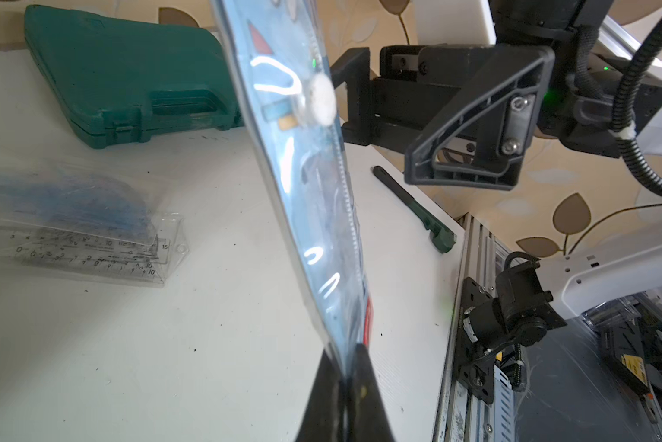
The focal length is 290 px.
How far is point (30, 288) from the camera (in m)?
0.251
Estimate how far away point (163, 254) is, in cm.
32.0
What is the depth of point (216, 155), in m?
0.439
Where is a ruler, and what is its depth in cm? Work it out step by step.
Pixel: (34, 246)
Edge pixels: (53, 267), (58, 229)
Size in pixels = sqrt((58 - 53)^2 + (267 - 229)^2) = 38 px
True size ≈ 3.6 cm
Distance from the camera = focal length * true size / size in pixels = 290 * 3.6 / 38 = 27.5 cm
